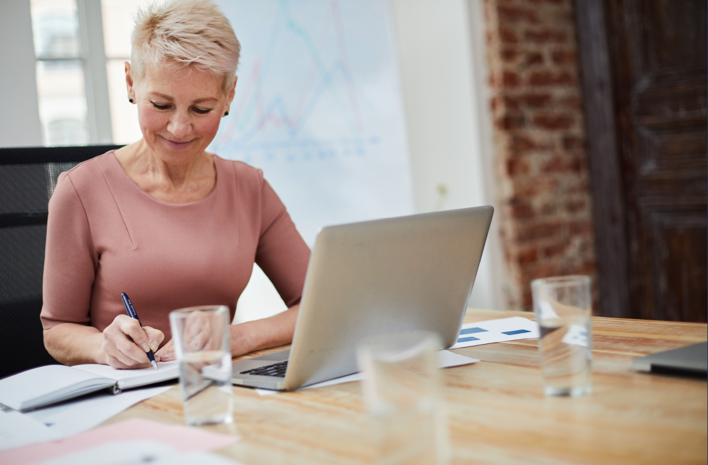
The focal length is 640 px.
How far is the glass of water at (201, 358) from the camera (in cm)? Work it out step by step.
Opposite edges: (199, 306), (207, 424)
Physical size ~ 13.8 cm
Size in pixels = sqrt((207 - 199)**2 + (424 - 306)**2) = 118 px
Distance = focal length * physical size / size in pixels = 640 * 13.8 / 118 = 74.8 cm
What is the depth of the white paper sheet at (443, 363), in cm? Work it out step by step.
Opposite edges: (255, 390), (466, 357)
Physical size ~ 30.8 cm
Size in pixels = sqrt((466 - 255)**2 + (390 - 357)**2) = 214 px
Distance = focal length * physical size / size in pixels = 640 * 30.8 / 214 = 92.1 cm
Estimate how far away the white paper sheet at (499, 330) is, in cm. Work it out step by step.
Opposite edges: (449, 347), (539, 336)
Physical size ~ 16.0 cm
Size in pixels = sqrt((539 - 449)**2 + (347 - 336)**2) = 91 px
Distance = focal length * physical size / size in pixels = 640 * 16.0 / 91 = 112.5 cm
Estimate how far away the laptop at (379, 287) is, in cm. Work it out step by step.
Opposite edges: (233, 382), (492, 208)
Physical size ~ 42.1 cm
Size in pixels = sqrt((492 - 233)**2 + (382 - 208)**2) = 312 px
Distance = focal length * physical size / size in pixels = 640 * 42.1 / 312 = 86.4 cm
